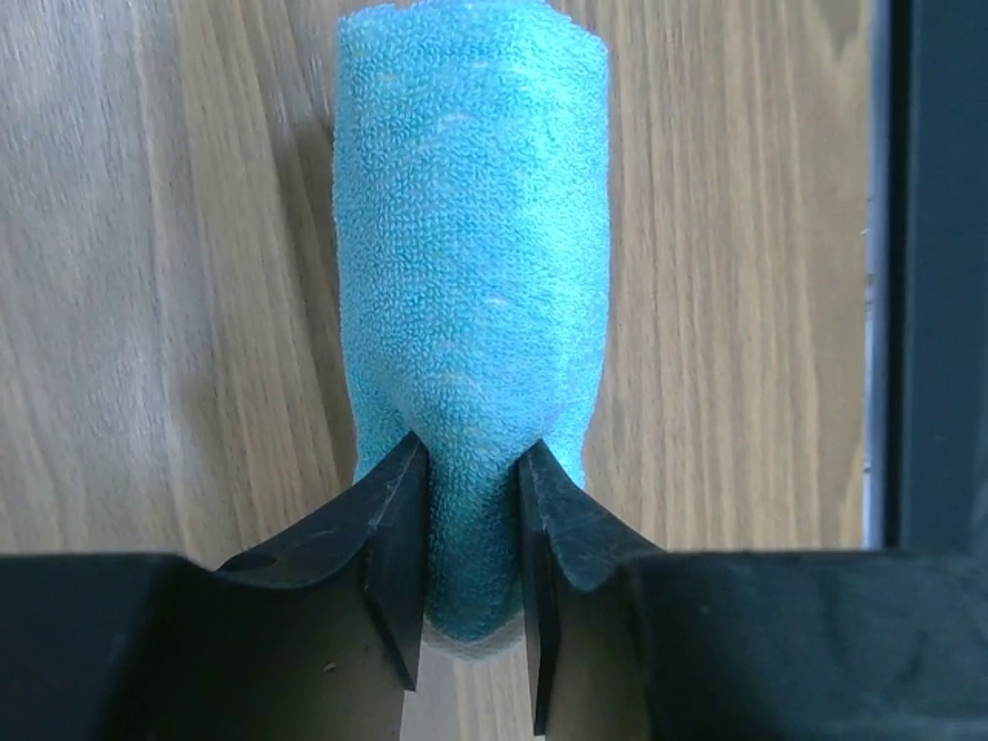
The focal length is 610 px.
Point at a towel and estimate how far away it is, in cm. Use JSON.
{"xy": [471, 150], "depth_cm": 10.6}
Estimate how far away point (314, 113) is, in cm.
15.0
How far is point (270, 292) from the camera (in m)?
0.151
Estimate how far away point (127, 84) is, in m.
0.136
